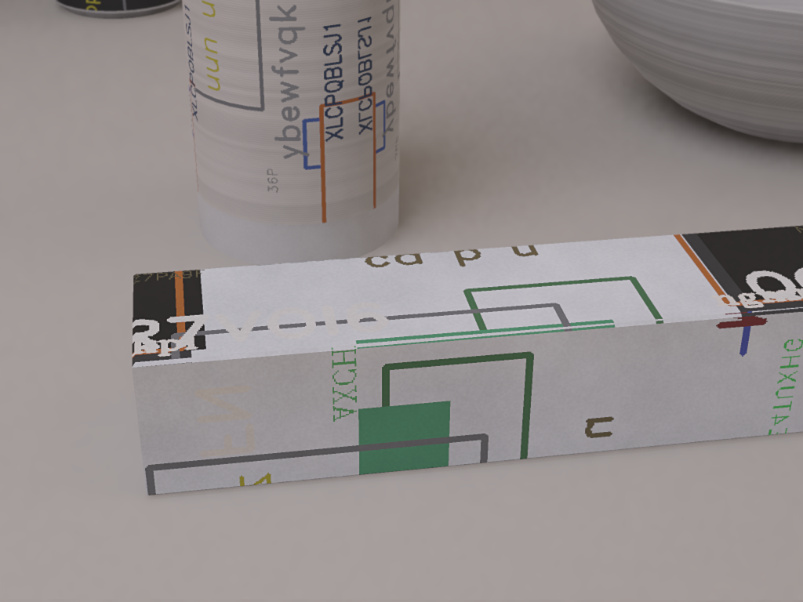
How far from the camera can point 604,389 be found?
32.6 centimetres

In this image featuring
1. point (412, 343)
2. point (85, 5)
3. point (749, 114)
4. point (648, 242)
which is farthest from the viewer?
point (85, 5)

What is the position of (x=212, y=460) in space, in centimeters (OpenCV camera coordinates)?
(-4.5, 3.8, 31.7)

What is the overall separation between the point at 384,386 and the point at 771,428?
0.336ft

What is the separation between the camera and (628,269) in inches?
13.41

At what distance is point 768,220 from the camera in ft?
1.477

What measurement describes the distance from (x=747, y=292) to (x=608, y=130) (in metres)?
0.198

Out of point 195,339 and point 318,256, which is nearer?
point 195,339

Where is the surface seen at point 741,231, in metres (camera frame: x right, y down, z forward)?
(0.092, -0.019, 0.359)

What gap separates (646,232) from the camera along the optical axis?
1.451ft

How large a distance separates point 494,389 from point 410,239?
125 millimetres

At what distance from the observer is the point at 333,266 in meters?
0.341

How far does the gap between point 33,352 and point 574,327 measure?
0.514ft

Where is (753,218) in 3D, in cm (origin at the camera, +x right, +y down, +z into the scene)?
(11.9, -2.8, 45.2)

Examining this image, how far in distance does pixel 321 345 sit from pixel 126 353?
3.52 inches

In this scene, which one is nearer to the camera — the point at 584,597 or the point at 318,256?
the point at 584,597

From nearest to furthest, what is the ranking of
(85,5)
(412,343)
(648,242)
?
(412,343) → (648,242) → (85,5)

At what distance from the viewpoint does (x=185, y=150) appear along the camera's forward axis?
49.9 cm

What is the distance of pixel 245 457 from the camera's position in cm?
31.8

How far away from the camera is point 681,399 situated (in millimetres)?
331

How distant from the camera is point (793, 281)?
1.101ft

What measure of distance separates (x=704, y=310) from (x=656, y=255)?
29mm
